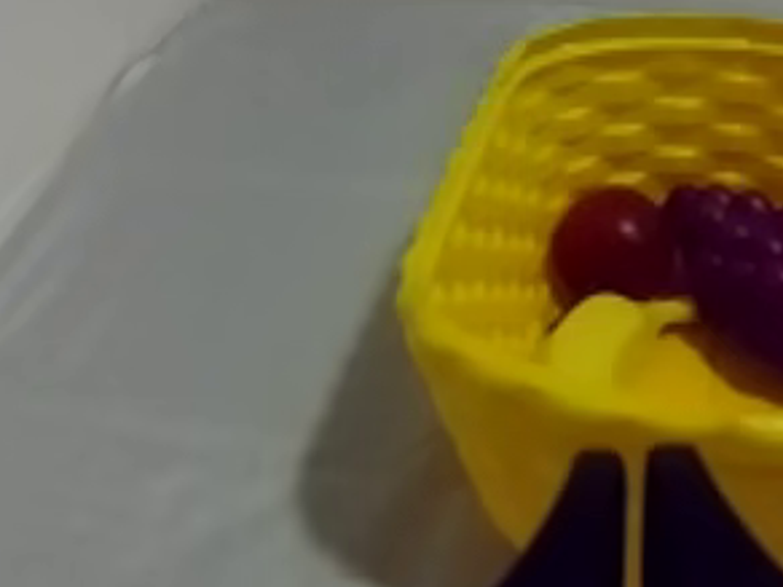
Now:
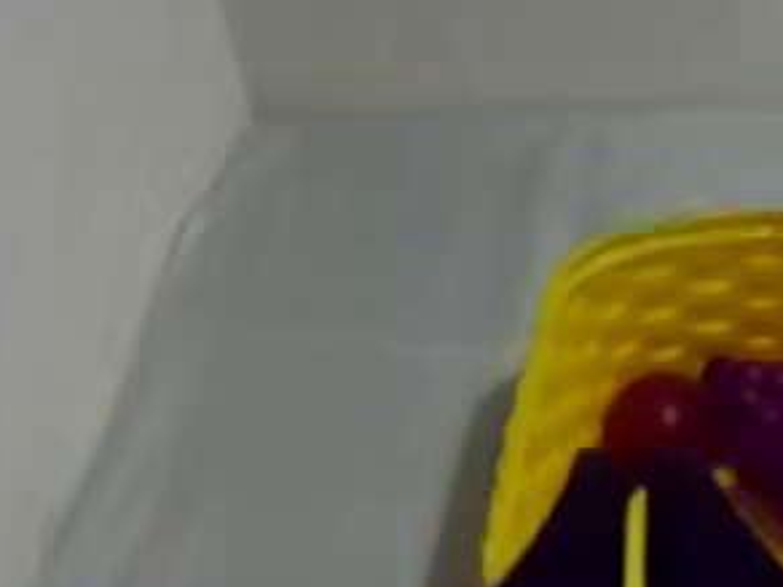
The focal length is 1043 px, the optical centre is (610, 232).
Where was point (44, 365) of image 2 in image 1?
out of view
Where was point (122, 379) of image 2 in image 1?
[33, 200]
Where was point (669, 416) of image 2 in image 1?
[626, 229]
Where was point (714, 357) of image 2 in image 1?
[679, 185]
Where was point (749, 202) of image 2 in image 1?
hidden
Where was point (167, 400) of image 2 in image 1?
[77, 219]
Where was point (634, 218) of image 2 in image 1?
hidden
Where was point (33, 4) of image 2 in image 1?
out of view
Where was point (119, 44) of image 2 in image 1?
out of view
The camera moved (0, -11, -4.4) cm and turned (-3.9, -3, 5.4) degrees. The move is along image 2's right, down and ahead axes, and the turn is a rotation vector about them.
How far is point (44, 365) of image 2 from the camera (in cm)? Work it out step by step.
Same point in image 1: out of view, so can't triangulate
Estimated depth ≈ 48.5 cm
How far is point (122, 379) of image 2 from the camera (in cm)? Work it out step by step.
Same point in image 1: (33, 200)
Lens distortion: too large to triangulate
Estimated depth ≈ 56.1 cm
